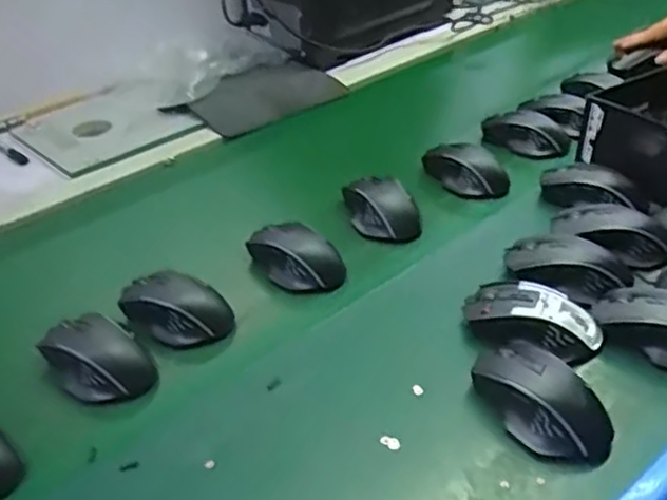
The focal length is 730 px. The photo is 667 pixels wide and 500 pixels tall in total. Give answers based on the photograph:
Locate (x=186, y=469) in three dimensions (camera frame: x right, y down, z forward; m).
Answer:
(-0.113, 0.169, 0.561)

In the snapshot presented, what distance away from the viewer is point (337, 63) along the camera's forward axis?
3.713 feet

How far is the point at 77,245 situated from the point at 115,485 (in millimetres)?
429

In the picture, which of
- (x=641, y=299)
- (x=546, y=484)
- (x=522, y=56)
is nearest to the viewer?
(x=546, y=484)

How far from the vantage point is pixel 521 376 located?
1.862ft

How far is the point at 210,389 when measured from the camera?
62.6 centimetres

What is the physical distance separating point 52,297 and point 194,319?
1.041 feet

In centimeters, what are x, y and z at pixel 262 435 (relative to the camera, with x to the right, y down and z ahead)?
(-5.8, 15.0, 59.1)

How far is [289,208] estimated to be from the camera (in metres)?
1.094

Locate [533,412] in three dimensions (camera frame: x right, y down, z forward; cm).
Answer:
(15.0, 12.3, 55.4)

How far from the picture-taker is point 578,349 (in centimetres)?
63.2

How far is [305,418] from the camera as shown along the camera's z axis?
0.612 m

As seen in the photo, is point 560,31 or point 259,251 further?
point 560,31

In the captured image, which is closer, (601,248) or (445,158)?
(601,248)

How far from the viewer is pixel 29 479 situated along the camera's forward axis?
55.9cm

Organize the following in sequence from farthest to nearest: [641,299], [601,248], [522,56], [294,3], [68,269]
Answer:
[522,56]
[294,3]
[68,269]
[601,248]
[641,299]

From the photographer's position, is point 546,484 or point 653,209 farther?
point 653,209

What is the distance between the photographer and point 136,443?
0.585 meters

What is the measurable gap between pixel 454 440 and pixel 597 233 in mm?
292

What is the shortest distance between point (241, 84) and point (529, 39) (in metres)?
0.565

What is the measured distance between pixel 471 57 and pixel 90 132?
639mm

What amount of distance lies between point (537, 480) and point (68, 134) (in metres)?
0.813

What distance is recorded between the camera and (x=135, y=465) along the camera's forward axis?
56.3 cm
